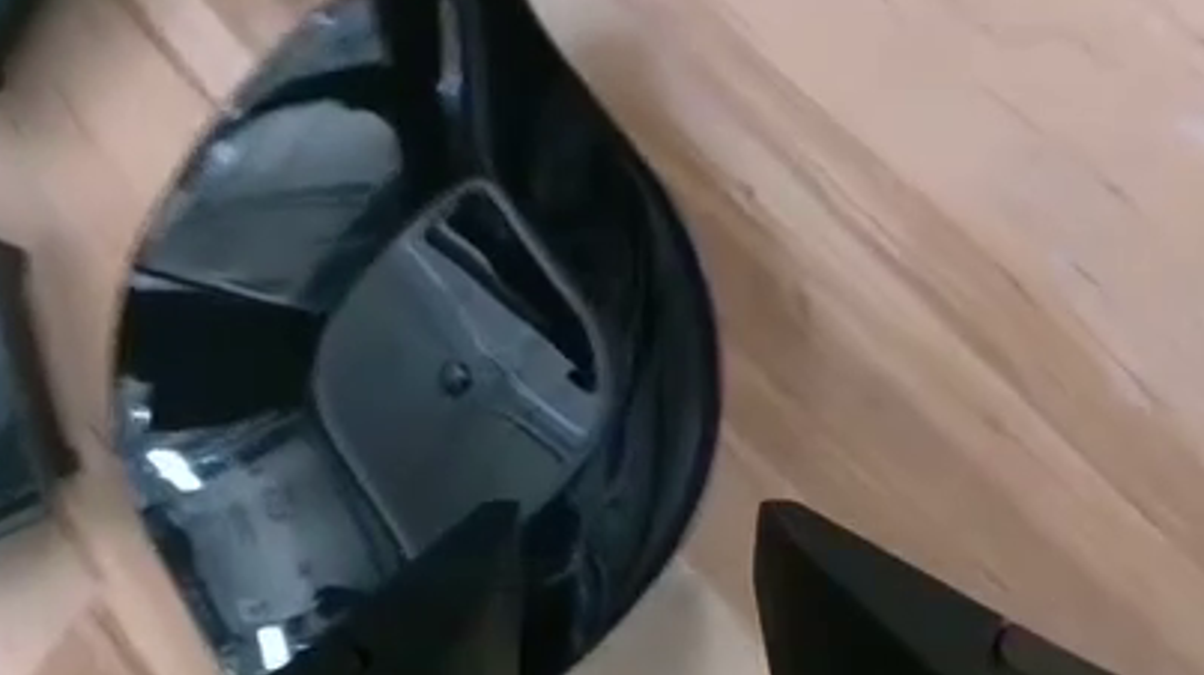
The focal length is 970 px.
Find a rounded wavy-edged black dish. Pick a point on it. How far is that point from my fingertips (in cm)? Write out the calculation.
Where the fingertips would meet: pixel (651, 536), depth ≈ 10.9 cm
Rounded wavy-edged black dish: pixel (416, 344), depth ≈ 14.2 cm
Ahead = object depth - fingertip depth = 14.2 - 10.9 = 3.3 cm
Right of the fingertips ≈ -3.1 cm
Down from the fingertips ≈ -2.2 cm
Total distance = √(ahead² + right² + down²) = √(3.3² + (-3.1)² + (-2.2)²) = 5.0 cm
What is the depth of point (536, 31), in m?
0.123
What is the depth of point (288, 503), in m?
0.141
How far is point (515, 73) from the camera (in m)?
0.126
